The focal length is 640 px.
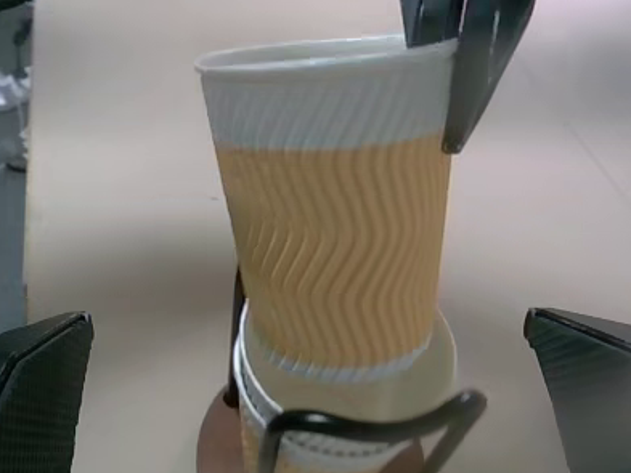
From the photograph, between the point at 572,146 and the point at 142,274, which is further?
the point at 572,146

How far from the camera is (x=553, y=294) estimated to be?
37.8cm

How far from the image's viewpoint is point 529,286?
380 millimetres

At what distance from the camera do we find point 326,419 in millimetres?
187

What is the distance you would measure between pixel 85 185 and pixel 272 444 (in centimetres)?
24.7

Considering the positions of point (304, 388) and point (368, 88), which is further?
point (304, 388)

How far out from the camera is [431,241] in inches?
6.81

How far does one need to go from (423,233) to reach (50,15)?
17.89 inches

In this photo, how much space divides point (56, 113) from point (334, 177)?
34.5 cm

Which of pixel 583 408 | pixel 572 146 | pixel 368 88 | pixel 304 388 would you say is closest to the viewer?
pixel 583 408

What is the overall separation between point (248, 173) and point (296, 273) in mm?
30

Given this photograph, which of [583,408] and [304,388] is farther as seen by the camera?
[304,388]

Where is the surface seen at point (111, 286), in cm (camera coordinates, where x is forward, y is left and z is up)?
(33.8, 11.1, -2.7)

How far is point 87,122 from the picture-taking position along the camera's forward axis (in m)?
0.429

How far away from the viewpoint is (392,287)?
172mm

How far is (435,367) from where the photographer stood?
0.646ft

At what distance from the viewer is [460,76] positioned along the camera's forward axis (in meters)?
0.153

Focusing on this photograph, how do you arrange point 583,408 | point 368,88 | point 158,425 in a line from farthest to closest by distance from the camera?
point 158,425 → point 368,88 → point 583,408

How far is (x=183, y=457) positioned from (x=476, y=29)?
0.724ft

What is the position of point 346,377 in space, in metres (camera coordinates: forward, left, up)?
(0.185, -0.009, -0.041)

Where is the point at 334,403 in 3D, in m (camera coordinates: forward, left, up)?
(0.188, -0.006, -0.050)

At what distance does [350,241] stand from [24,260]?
25.3cm

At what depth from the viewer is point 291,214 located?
15.8cm
